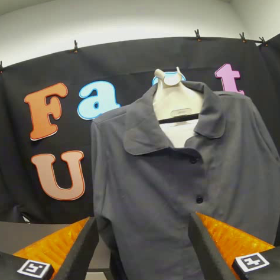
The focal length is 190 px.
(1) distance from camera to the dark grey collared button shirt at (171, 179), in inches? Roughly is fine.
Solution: around 15in
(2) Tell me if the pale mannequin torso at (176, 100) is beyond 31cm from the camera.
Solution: yes
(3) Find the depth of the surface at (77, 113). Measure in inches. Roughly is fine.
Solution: around 41in
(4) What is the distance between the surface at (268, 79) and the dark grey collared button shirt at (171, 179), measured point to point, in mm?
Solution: around 1342mm
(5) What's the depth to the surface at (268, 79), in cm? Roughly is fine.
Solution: around 114cm
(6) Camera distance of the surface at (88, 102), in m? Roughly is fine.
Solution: around 1.04m
